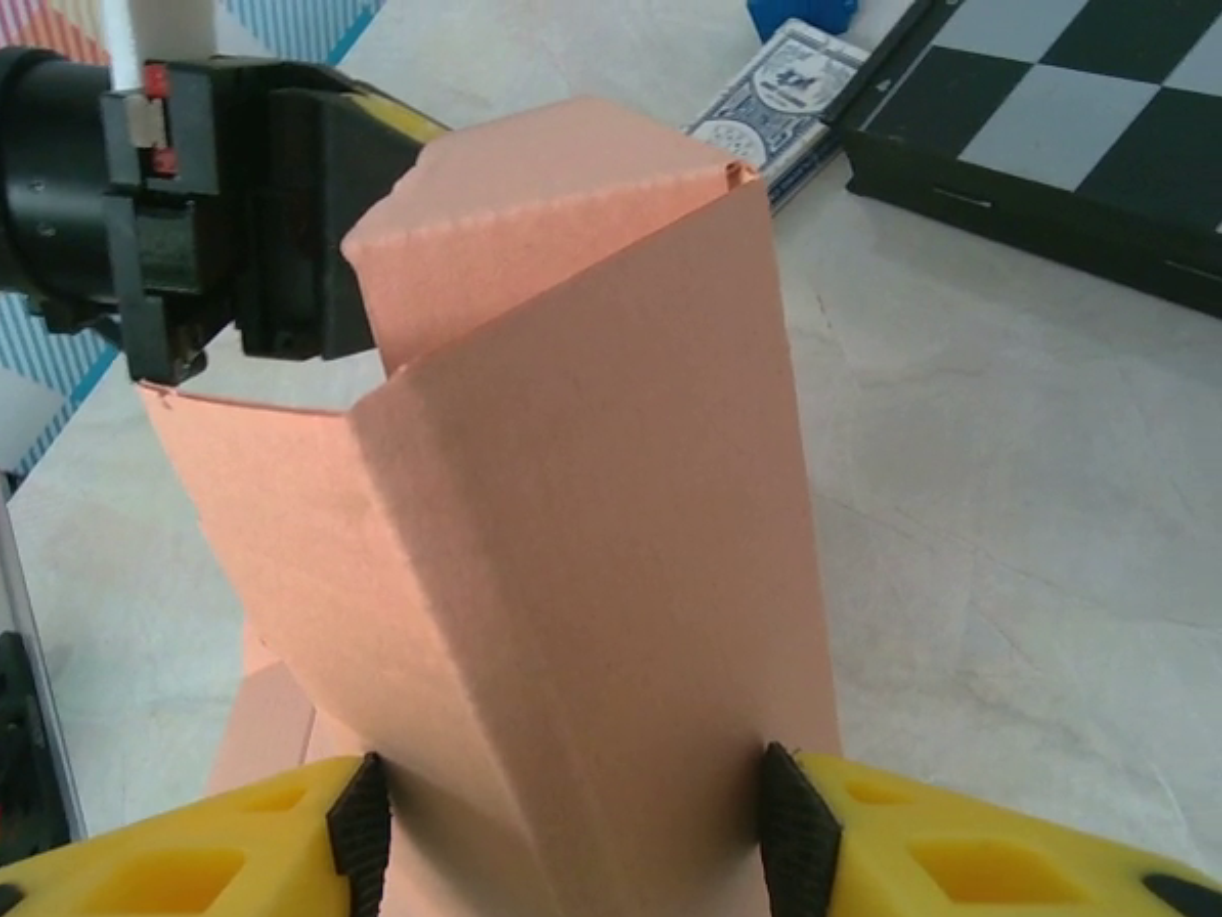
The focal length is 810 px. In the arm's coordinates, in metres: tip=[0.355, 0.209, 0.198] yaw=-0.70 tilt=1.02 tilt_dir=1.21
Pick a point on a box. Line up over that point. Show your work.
Box: at (592, 512)
Where the gripper would land: (574, 797)
Offset right in the picture ≈ 0.019 m
Offset up in the picture ≈ 0.019 m
Picture right, in the arm's axes = (cos(yaw), sin(yaw)) = (cos(-0.70), sin(-0.70)) = (0.765, -0.644)
Picture up, in the arm's axes = (-sin(yaw), cos(yaw)) = (0.644, 0.765)
Move = offset right × picture right + offset up × picture up = 0.019 × (0.765, -0.644) + 0.019 × (0.644, 0.765) = (0.027, 0.002) m
New position = tip + move = (0.355, 0.209) + (0.027, 0.002) = (0.382, 0.211) m
Length of the move = √(0.027² + 0.002²) = 0.027 m
Already lined up (within 0.02 m)? 0.027 ≥ 0.02, so no
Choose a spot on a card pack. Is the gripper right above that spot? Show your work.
Card pack: at (784, 93)
Where the gripper would land: (574, 797)
Offset right in the picture ≈ 0.021 m
Offset up in the picture ≈ 0.303 m
Picture right, in the arm's axes = (cos(yaw), sin(yaw)) = (cos(-0.70), sin(-0.70)) = (0.765, -0.644)
Picture up, in the arm's axes = (-sin(yaw), cos(yaw)) = (0.644, 0.765)
Move = offset right × picture right + offset up × picture up = 0.021 × (0.765, -0.644) + 0.303 × (0.644, 0.765) = (0.211, 0.218) m
New position = tip + move = (0.355, 0.209) + (0.211, 0.218) = (0.566, 0.427) m
Length of the move = √(0.211² + 0.218²) = 0.303 m
Lined up (within 0.02 m)? 0.303 ≥ 0.02, so no
